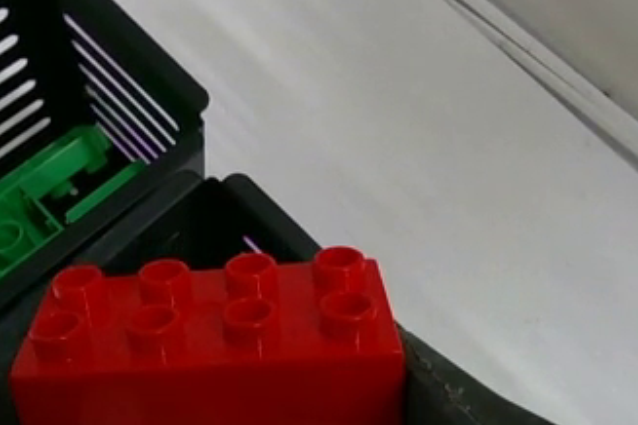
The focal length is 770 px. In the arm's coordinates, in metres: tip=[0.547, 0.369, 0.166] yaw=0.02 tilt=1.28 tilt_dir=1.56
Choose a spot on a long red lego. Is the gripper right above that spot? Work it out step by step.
Long red lego: at (258, 353)
Where the gripper would land: (215, 350)
Offset right in the picture ~ 0.006 m
Offset up in the picture ~ -0.008 m
Picture right, in the arm's axes = (cos(yaw), sin(yaw)) = (cos(0.02), sin(0.02)) = (1.000, 0.020)
Picture up, in the arm's axes = (-sin(yaw), cos(yaw)) = (-0.020, 1.000)
Move = offset right * picture right + offset up * picture up = 0.006 * (1.000, 0.020) + (-0.008) * (-0.020, 1.000) = (0.006, -0.008) m
Goal = tip + move = (0.547, 0.369) + (0.006, -0.008) = (0.553, 0.361) m
Distance to move = sqrt(0.006**2 + (-0.008)**2) = 0.010 m
Lined up (within 0.02 m)? 0.010 < 0.02, so yes
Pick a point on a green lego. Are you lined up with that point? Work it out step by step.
Green lego: at (0, 227)
Where the gripper would land: (215, 350)
Offset right in the picture ~ -0.067 m
Offset up in the picture ~ 0.065 m
Picture right, in the arm's axes = (cos(yaw), sin(yaw)) = (cos(0.02), sin(0.02)) = (1.000, 0.020)
Picture up, in the arm's axes = (-sin(yaw), cos(yaw)) = (-0.020, 1.000)
Move = offset right * picture right + offset up * picture up = -0.067 * (1.000, 0.020) + 0.065 * (-0.020, 1.000) = (-0.068, 0.064) m
Goal = tip + move = (0.547, 0.369) + (-0.068, 0.064) = (0.479, 0.433) m
Distance to move = sqrt((-0.068)**2 + 0.064**2) = 0.093 m
Lined up (within 0.02 m)? 0.093 >= 0.02, so no
